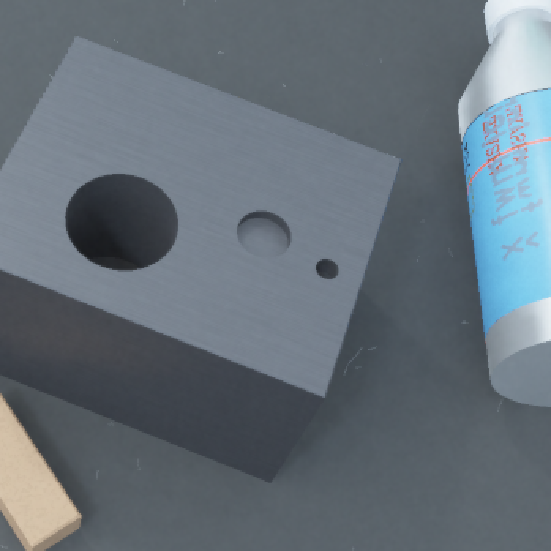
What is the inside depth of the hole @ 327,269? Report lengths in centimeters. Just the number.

0.8

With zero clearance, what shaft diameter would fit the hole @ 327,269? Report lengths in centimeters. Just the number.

0.7

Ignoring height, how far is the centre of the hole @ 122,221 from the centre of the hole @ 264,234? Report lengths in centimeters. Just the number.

4.3

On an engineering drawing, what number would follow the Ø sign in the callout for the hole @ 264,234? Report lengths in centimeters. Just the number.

1.7

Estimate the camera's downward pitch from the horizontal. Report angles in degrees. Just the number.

59

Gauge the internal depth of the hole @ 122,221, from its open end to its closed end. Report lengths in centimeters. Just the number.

5.1

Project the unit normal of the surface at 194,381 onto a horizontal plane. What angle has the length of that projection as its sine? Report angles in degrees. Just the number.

90

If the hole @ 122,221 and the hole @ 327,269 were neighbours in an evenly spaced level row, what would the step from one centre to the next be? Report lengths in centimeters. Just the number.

6.3

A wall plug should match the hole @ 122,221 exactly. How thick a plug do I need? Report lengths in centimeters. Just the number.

3.4

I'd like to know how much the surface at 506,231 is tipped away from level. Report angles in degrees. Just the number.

63

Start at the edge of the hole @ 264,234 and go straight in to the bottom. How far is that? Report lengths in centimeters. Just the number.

0.4

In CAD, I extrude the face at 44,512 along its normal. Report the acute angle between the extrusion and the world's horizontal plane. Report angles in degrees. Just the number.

90

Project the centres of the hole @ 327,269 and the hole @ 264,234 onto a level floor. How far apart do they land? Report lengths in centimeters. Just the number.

2.2

